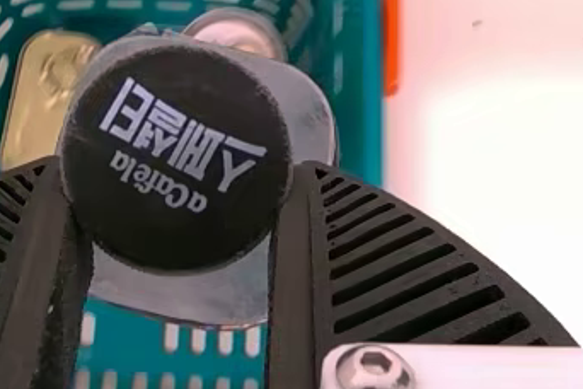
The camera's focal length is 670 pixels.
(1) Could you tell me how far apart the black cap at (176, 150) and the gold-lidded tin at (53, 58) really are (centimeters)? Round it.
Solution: The straight-line distance between the black cap at (176, 150) and the gold-lidded tin at (53, 58) is 34 cm.
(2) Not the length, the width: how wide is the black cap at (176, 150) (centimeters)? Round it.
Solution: The black cap at (176, 150) is roughly 4 cm across.
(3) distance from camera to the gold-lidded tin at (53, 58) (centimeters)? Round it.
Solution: The camera is separated from the gold-lidded tin at (53, 58) by 43 cm.
